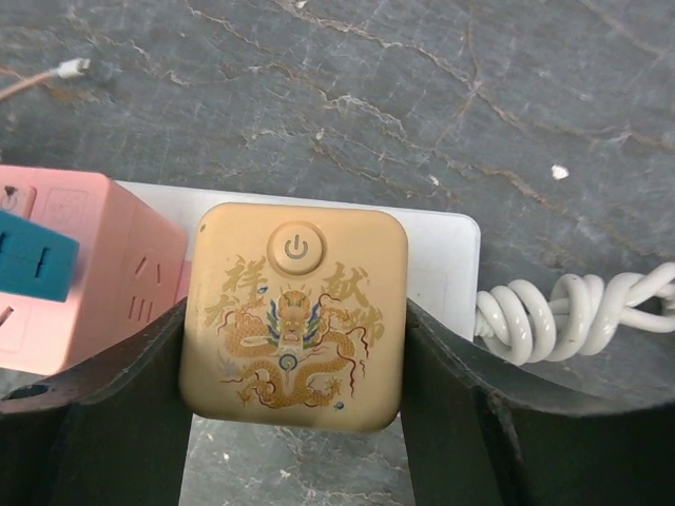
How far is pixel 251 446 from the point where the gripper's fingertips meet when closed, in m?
0.082

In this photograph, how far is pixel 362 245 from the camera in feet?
0.381

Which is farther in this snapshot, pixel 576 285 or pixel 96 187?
pixel 576 285

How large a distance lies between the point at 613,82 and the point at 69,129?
0.901ft

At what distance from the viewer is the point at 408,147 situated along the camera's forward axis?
220mm

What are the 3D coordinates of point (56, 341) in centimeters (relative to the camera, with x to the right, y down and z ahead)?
(-7.8, 2.4, 11.9)

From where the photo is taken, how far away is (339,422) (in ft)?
0.353

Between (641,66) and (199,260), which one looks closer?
(199,260)

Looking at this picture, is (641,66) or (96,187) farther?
(641,66)

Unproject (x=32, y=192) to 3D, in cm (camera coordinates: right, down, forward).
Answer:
(-9.0, -1.8, 12.7)

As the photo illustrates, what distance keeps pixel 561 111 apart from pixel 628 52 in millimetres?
44

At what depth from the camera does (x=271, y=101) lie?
231 millimetres

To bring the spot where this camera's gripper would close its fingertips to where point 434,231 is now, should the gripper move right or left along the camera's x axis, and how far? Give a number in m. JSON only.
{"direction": "right", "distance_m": 0.050}

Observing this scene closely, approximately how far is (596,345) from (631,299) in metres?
0.022

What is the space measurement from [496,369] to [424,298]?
83mm

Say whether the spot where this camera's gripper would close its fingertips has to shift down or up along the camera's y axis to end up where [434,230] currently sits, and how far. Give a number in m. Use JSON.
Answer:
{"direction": "up", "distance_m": 0.026}

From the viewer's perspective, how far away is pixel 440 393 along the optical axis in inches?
3.81

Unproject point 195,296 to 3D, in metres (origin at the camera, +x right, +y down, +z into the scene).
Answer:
(-0.036, 0.011, 0.112)

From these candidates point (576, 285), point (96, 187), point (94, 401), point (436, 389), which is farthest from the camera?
point (576, 285)

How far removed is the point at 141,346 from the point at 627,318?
181 mm

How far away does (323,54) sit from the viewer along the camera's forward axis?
23.6 cm

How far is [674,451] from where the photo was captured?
43 mm

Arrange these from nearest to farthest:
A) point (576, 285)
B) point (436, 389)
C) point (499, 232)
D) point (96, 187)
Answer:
point (436, 389) → point (96, 187) → point (576, 285) → point (499, 232)

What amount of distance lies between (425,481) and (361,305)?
4.4cm

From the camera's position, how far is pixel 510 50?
0.753ft

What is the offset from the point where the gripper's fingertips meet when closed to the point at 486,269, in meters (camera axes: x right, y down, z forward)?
(0.078, -0.010, 0.055)

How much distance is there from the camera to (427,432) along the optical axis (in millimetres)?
106
